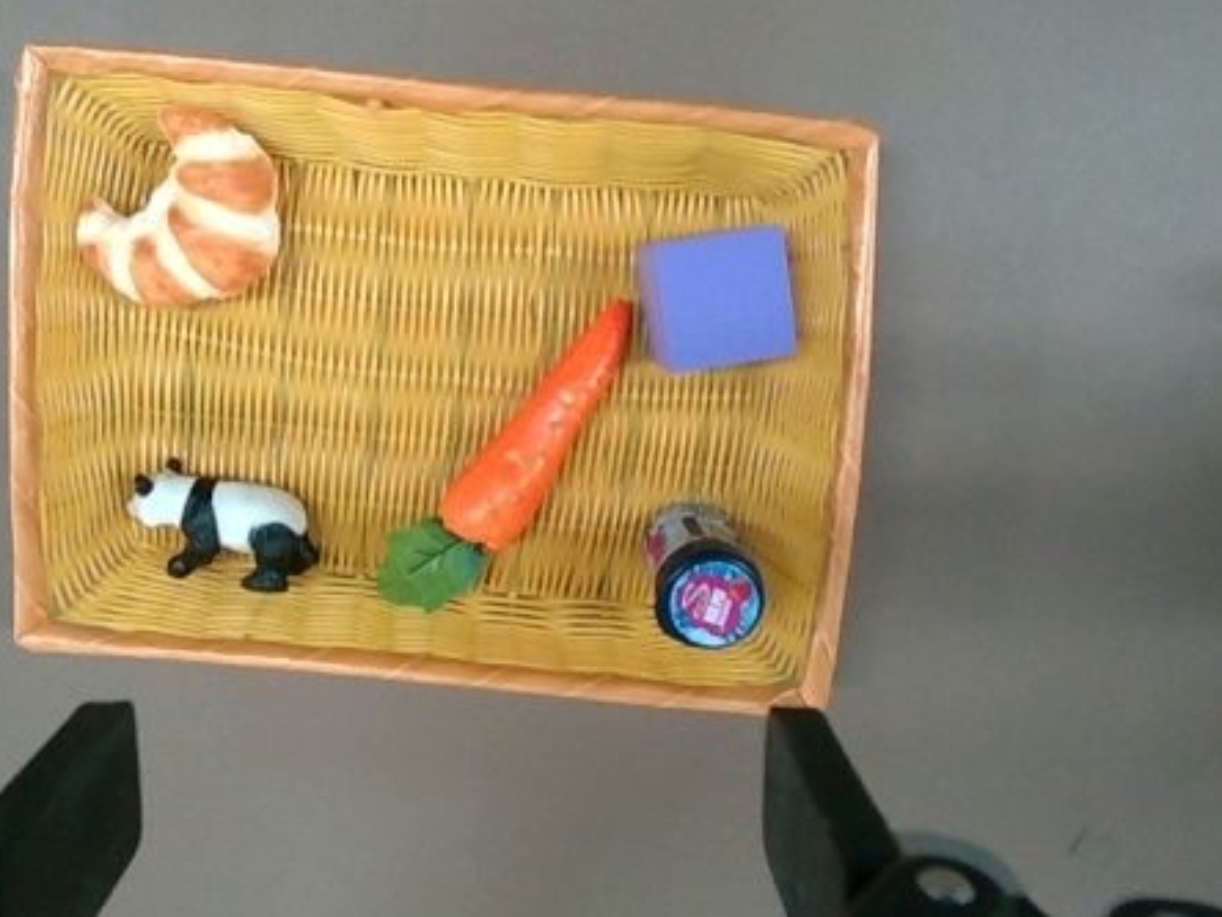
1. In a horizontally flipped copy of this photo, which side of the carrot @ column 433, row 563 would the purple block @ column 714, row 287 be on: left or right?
left
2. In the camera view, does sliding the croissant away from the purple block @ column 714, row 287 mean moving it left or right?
left
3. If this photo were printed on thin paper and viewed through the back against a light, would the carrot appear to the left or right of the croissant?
left
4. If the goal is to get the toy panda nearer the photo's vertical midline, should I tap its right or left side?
left
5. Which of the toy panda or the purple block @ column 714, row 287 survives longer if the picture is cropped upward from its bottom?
the purple block
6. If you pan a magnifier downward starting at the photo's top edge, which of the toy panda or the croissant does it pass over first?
the croissant
